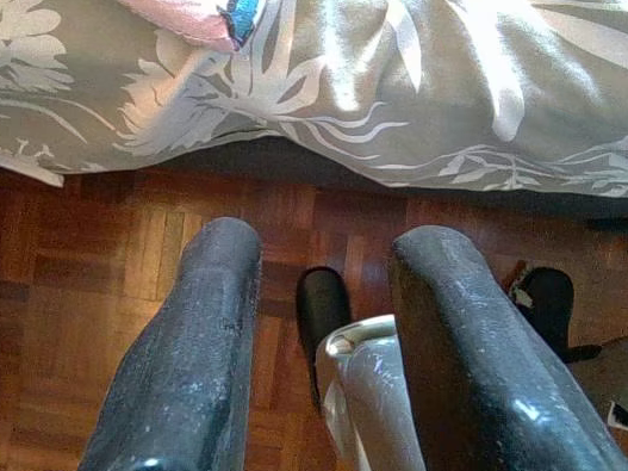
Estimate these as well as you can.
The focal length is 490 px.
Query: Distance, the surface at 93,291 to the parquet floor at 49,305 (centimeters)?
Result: 6.6 cm.
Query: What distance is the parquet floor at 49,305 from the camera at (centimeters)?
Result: 65.7 cm.
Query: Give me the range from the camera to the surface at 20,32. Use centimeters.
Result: 24.5 cm.
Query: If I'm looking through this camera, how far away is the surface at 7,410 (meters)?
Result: 0.656 m.
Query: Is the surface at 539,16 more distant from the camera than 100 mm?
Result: Yes.
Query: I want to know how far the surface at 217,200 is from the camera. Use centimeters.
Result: 66.4 cm.
